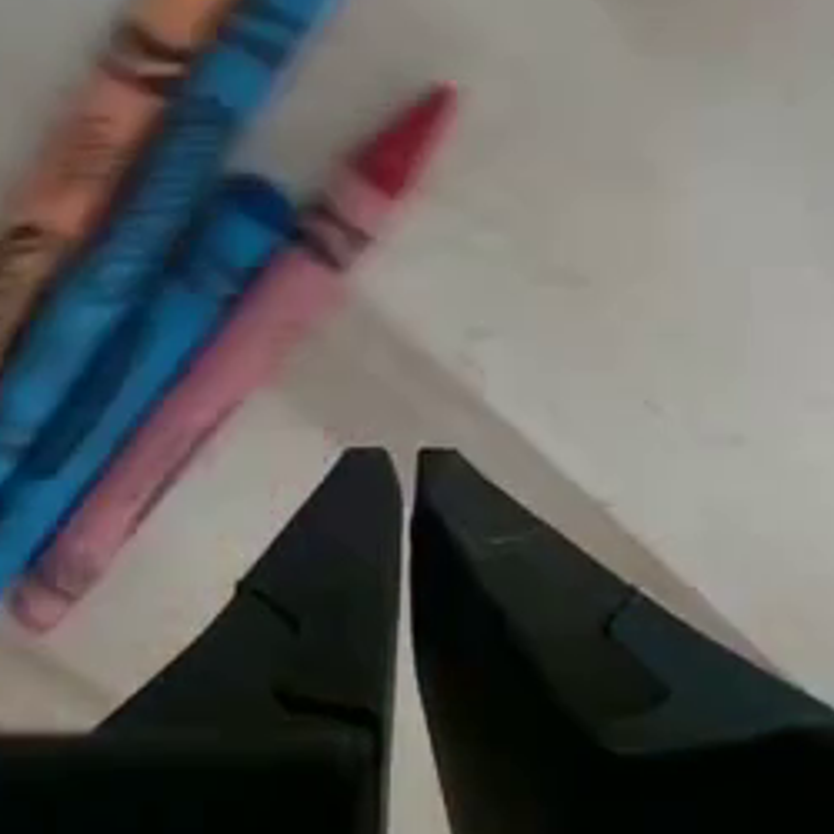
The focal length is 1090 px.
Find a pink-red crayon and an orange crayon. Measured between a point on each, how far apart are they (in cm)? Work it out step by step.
Pink-red crayon: at (298, 288), depth ≈ 13.7 cm
Orange crayon: at (171, 18), depth ≈ 12.5 cm
Gap in the image plane ≈ 3.4 cm
Depth gap = 13.7 - 12.5 = 1.2 cm
Distance = sqrt(gap in the image plane^2 + depth gap^2) = sqrt(3.4^2 + 1.2^2) = 3.6 cm
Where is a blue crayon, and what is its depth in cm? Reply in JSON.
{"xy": [245, 228], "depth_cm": 13.3}
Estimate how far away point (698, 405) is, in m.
0.15
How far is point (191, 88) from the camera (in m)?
0.13
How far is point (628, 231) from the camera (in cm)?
14.1
